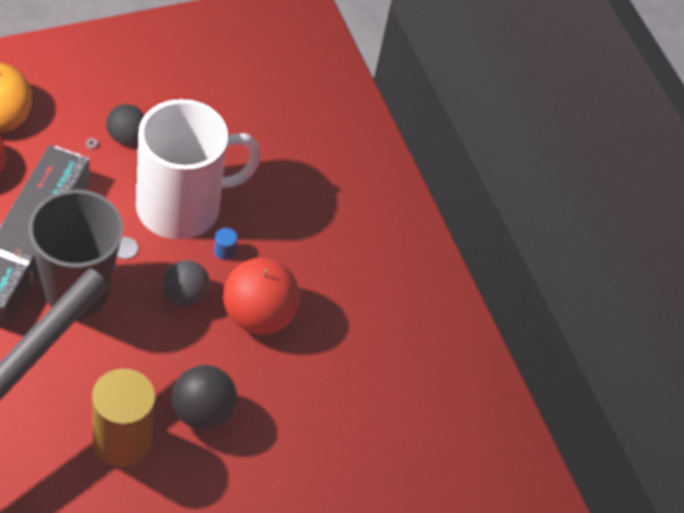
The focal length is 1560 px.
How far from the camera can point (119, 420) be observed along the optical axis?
4.138 feet

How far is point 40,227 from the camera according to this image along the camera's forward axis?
1355mm

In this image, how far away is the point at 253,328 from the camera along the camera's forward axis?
138.4cm

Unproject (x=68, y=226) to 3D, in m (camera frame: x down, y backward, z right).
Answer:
(-0.027, -1.383, -0.245)

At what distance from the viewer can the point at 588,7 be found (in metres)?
1.361

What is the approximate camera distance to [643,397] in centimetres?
143.4

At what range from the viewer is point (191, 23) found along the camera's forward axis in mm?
1622

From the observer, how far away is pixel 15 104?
1469 mm

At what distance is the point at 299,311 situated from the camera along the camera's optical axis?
1.437 meters

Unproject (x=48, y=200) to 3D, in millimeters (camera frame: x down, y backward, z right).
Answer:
(-49, -1345, -256)

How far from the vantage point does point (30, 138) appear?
1509 mm
